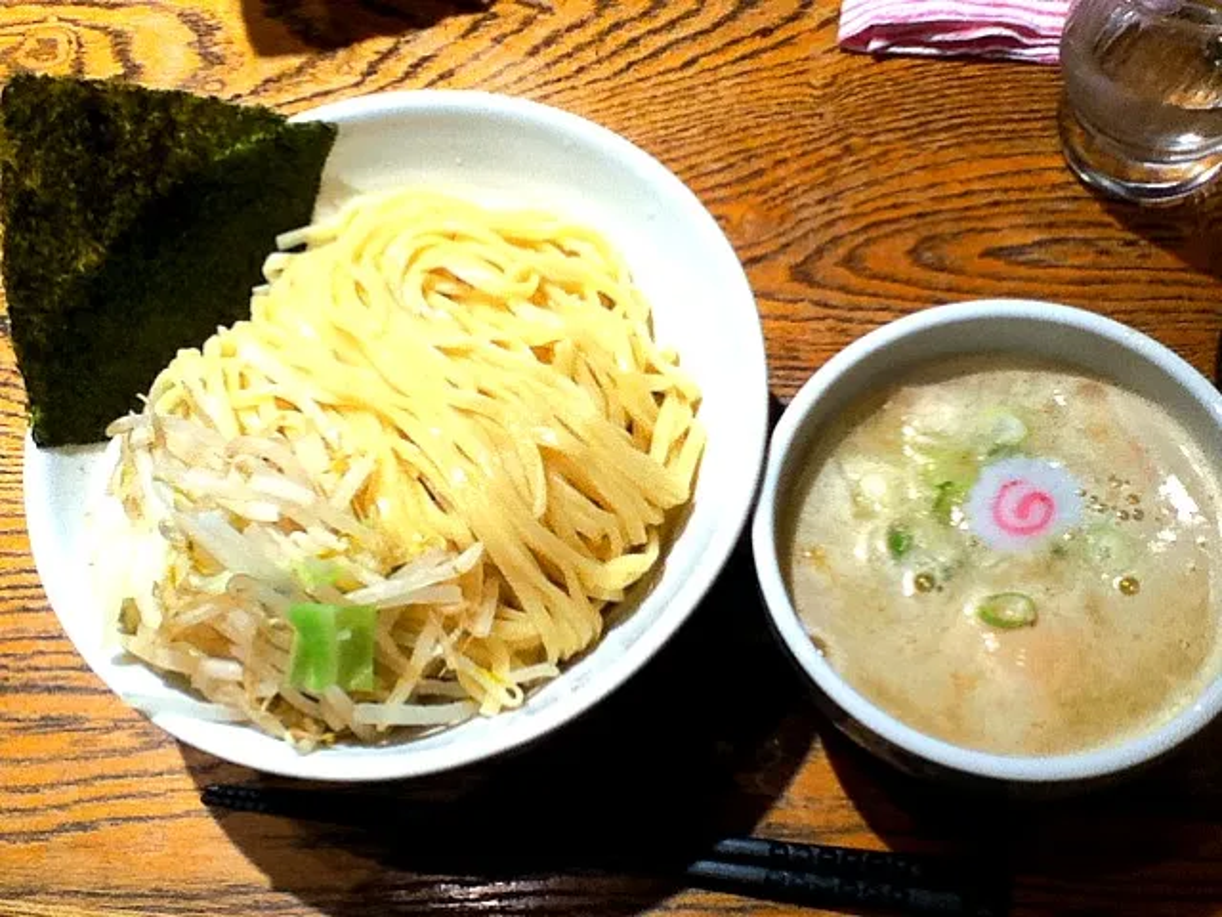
Q: From this photo, how wide is the white bowl at 684,321?
A: About 222 mm.
Q: Looking at the picture, what's the actual width of the bowl of noodles at 426,453?
A: About 219 mm.
Q: At what distance from the camera does the white bowl at 684,321 appear?
A: About 586 mm.
